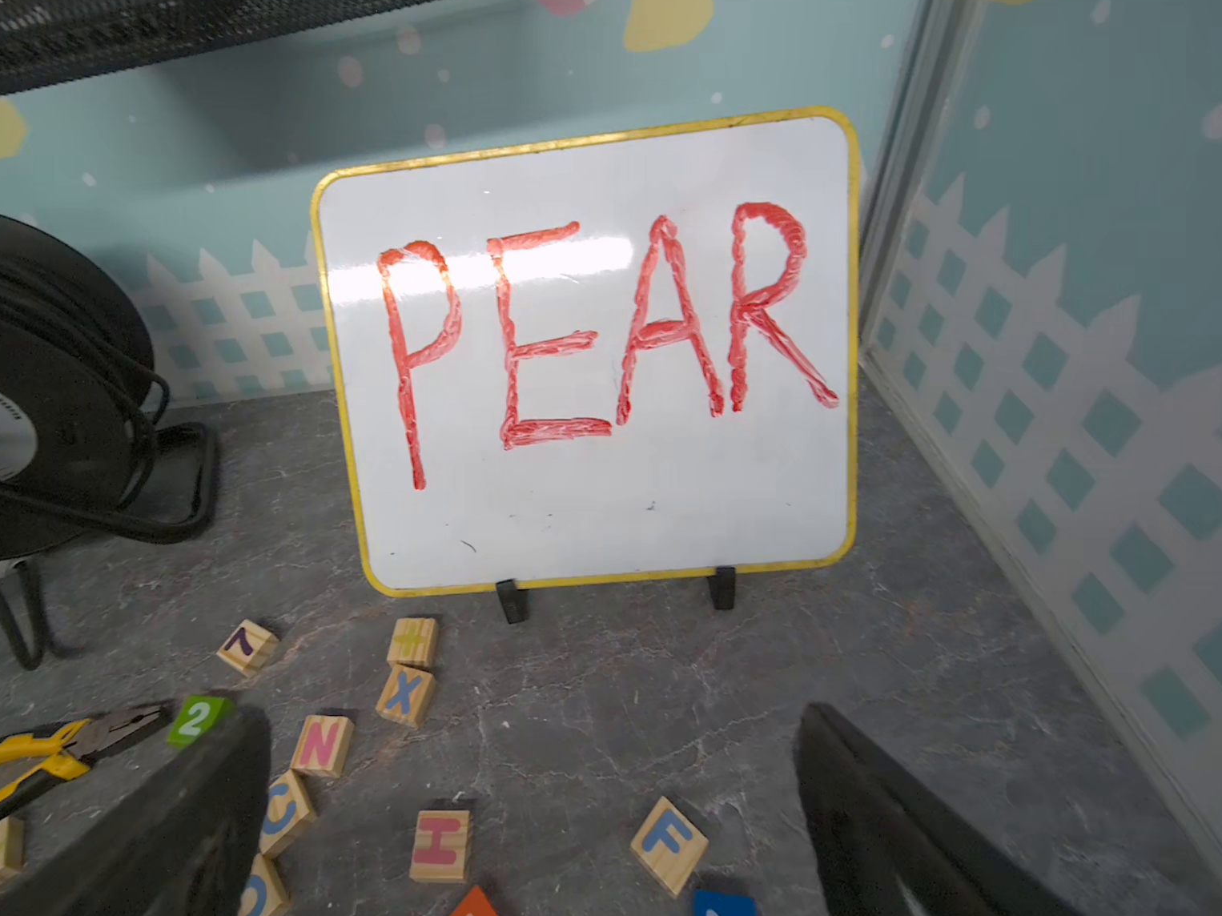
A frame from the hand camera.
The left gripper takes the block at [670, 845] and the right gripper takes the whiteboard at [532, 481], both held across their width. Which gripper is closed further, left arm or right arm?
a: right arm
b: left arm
b
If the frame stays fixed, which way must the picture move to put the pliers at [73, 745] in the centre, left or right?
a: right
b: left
a
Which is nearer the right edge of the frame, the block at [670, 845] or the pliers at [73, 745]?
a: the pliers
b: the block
b
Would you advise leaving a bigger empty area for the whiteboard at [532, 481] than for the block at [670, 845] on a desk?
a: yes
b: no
a
